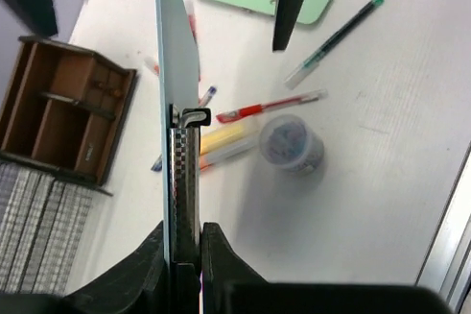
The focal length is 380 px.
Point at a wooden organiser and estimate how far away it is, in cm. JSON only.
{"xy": [64, 108], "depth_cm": 57.1}
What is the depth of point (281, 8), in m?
0.120
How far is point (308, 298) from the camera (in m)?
0.034
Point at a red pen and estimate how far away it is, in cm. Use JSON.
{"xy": [226, 117], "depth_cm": 50.4}
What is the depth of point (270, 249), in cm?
44.6
